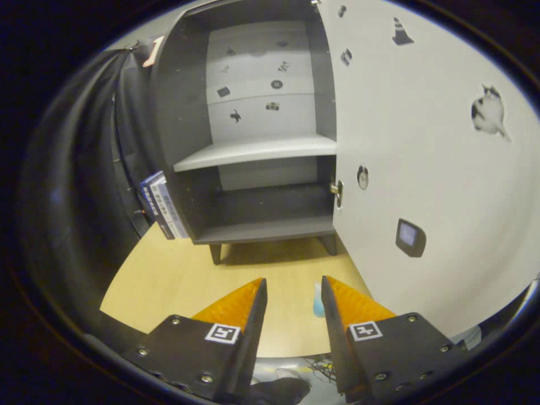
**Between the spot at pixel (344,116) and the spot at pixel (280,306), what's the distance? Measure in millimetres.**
Around 438 mm, point to point.

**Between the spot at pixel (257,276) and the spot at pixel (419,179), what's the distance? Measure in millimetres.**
Around 414 mm, point to point.

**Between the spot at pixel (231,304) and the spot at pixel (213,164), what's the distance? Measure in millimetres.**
Around 291 mm, point to point.

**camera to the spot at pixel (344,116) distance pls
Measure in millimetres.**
Close to 254 mm.

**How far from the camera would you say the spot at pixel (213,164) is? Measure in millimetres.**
Roughly 329 mm from the viewpoint.

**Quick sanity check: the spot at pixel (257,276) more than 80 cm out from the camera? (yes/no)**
no

